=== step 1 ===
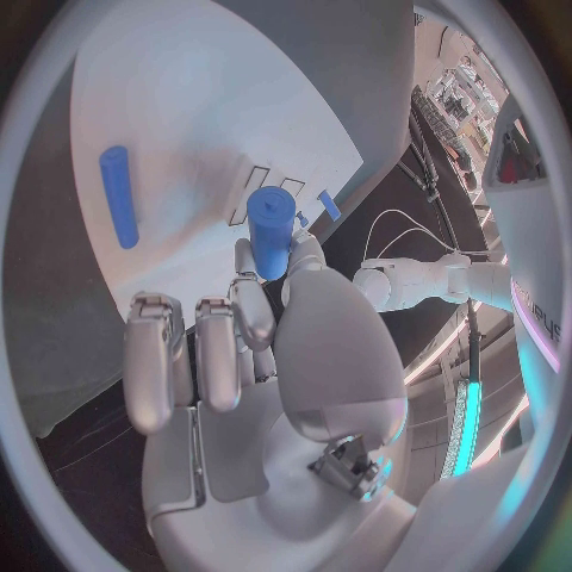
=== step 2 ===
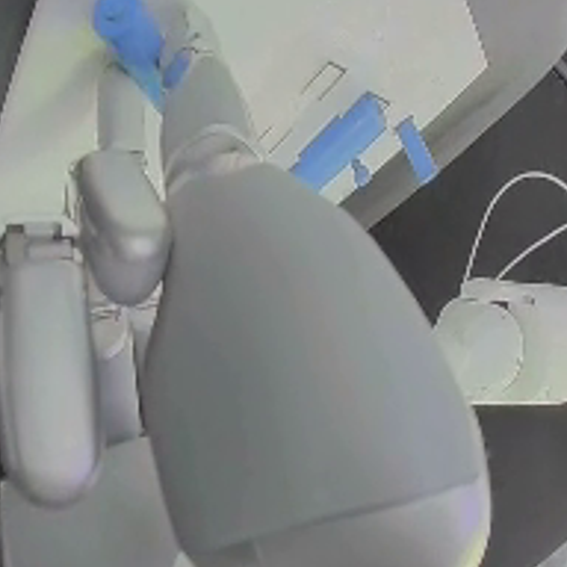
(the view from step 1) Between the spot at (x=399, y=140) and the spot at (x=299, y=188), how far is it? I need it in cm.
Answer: 39.4 cm
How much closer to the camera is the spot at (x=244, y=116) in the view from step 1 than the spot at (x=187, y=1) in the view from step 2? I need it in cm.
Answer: 2.6 cm
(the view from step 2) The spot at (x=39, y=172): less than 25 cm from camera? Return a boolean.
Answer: true
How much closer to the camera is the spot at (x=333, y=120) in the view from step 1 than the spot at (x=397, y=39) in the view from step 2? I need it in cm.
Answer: 7.2 cm
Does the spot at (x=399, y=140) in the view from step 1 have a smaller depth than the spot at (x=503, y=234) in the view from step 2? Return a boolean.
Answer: true
